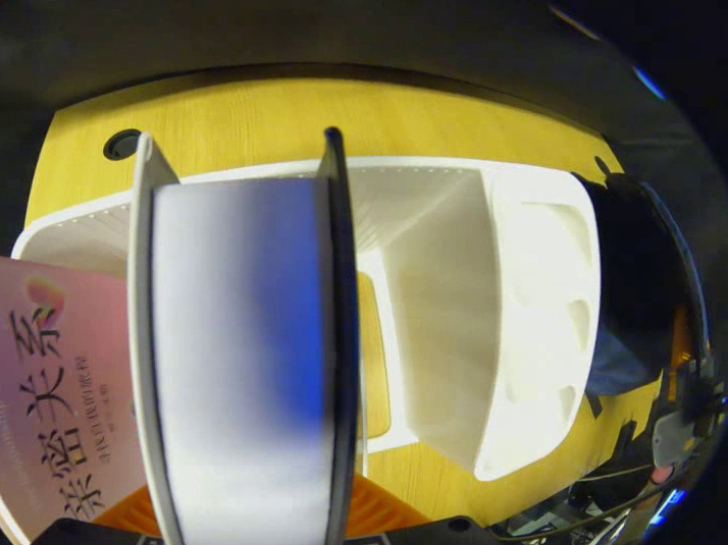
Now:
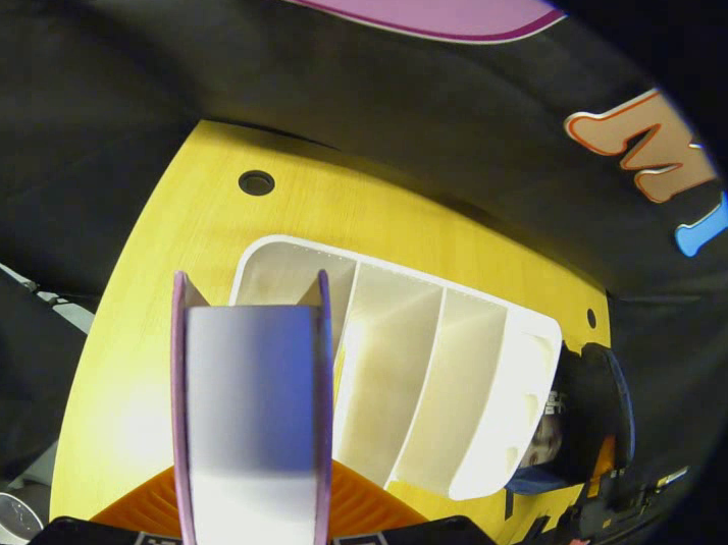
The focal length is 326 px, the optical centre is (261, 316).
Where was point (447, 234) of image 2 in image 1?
[387, 109]
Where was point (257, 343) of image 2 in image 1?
moved
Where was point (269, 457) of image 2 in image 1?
moved
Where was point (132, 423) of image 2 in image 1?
hidden
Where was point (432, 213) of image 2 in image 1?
[356, 91]
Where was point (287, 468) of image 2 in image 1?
moved
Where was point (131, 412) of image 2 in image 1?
hidden
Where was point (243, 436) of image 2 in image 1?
moved
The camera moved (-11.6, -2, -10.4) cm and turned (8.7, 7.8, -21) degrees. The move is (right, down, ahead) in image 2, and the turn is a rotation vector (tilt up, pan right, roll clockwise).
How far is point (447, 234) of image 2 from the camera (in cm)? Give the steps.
Match in image 1: (387, 109)
Lens distortion: too large to triangulate
Depth ≈ 48.2 cm
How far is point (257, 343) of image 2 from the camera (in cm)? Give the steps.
Match in image 1: it moved, so can't triangulate
Depth ≈ 8.1 cm
